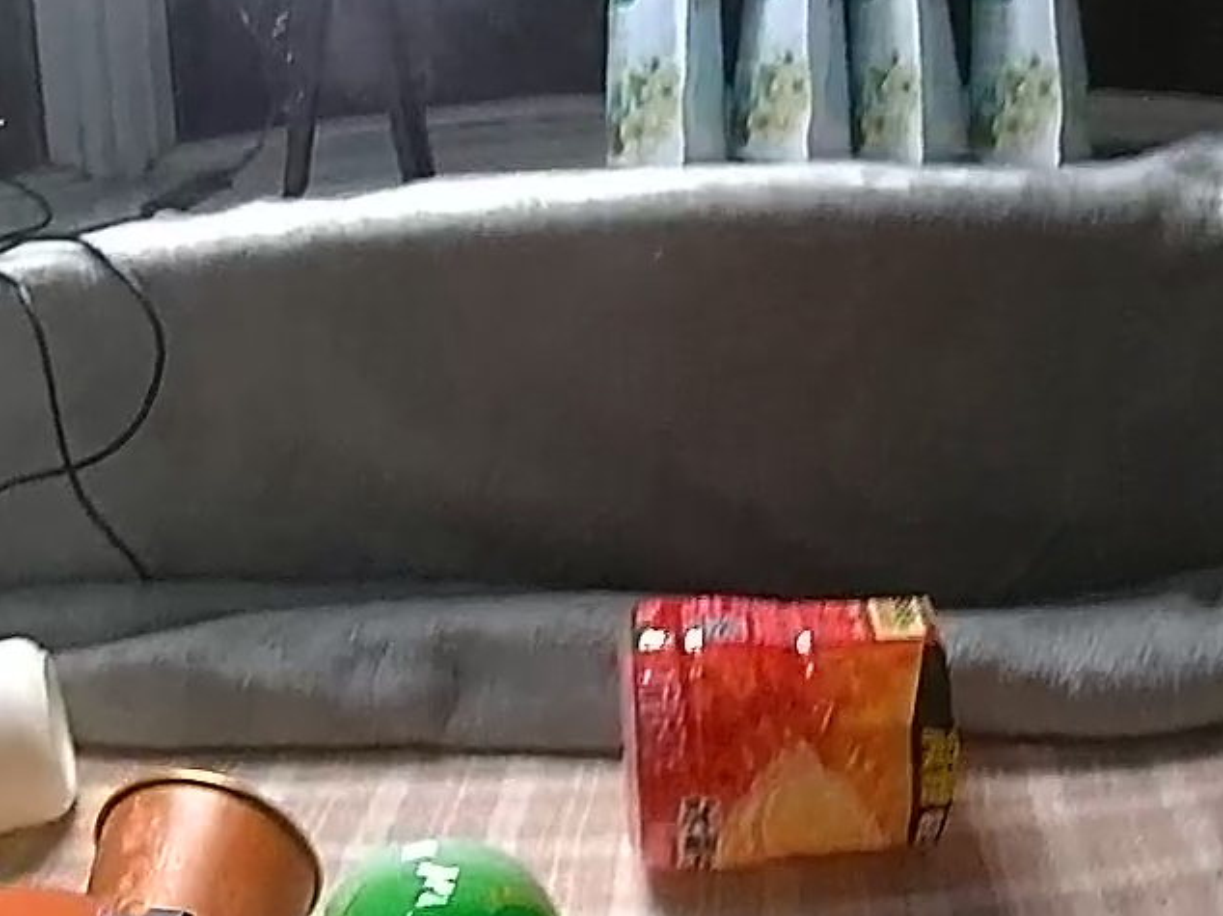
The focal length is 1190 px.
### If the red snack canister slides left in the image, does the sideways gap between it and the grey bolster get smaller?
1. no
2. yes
2

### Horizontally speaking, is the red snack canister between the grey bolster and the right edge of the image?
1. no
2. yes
2

